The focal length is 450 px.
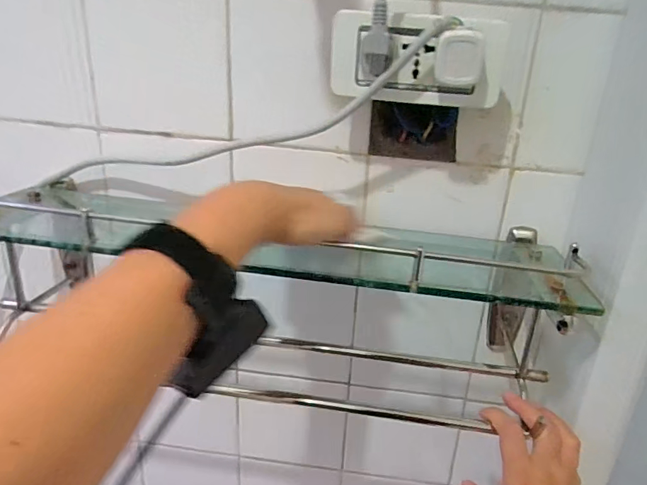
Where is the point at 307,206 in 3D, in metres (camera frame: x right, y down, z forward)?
(-0.011, -0.027, 0.338)

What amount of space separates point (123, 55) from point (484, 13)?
0.383 meters

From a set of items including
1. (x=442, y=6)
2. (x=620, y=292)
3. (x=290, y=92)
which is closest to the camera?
(x=620, y=292)

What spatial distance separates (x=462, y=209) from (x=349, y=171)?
133 mm

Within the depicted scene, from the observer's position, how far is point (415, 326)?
0.562 m

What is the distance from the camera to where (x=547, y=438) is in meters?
0.386

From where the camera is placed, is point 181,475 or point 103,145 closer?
point 103,145

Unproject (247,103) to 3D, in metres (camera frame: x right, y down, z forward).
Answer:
(-0.081, -0.151, 0.500)

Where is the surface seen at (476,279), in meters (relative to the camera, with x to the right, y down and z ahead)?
(0.184, 0.045, 0.530)

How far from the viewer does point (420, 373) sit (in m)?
0.586

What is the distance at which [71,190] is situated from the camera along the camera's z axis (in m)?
0.569

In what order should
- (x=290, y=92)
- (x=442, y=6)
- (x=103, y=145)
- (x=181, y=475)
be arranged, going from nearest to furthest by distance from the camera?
(x=442, y=6), (x=290, y=92), (x=103, y=145), (x=181, y=475)

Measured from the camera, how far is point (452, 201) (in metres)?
0.491

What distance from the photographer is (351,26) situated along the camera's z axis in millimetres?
396

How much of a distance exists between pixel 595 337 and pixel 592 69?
26.1cm

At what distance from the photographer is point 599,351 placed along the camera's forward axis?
1.271ft

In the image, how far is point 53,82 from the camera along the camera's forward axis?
0.532 m

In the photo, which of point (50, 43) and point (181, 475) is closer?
point (50, 43)

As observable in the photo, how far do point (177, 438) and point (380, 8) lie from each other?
621 mm

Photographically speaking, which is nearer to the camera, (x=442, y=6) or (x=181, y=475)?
(x=442, y=6)

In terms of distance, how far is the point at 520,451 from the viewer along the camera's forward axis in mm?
386

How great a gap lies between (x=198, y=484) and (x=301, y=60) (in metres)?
0.641

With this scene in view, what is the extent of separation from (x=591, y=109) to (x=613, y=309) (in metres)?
0.207
